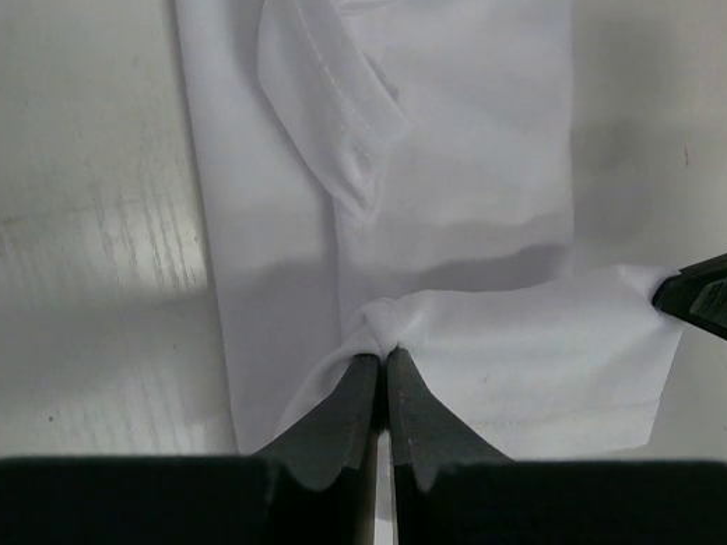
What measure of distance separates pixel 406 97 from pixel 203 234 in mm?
86

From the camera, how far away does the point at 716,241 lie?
39.9cm

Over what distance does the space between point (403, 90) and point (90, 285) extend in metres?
0.12

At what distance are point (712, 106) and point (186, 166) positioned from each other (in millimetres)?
353

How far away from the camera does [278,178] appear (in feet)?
0.62

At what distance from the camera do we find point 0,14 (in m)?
0.15

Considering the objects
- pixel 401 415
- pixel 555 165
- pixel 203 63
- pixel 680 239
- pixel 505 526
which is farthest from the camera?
pixel 680 239

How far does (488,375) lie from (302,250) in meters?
0.07

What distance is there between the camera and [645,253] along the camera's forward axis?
1.117ft

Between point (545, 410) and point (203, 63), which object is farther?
point (545, 410)

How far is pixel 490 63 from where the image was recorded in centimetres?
22.7

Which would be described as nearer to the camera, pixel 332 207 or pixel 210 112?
pixel 210 112

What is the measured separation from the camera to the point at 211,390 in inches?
7.30

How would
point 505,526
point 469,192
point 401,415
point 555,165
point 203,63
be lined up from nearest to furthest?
1. point 505,526
2. point 401,415
3. point 203,63
4. point 469,192
5. point 555,165

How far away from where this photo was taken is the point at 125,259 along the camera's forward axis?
0.17 metres

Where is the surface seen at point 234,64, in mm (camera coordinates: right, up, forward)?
(-41, 64, 177)

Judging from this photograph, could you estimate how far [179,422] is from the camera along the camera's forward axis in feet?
0.59

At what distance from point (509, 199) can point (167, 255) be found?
0.462 ft

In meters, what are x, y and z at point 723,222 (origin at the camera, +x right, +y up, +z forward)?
(0.259, 0.036, 0.401)

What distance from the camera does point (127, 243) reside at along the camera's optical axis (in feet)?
0.55

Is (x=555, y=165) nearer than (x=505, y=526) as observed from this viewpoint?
No

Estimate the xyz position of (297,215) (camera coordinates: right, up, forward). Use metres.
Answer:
(-0.024, 0.019, 0.192)

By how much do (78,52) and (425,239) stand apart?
125 millimetres
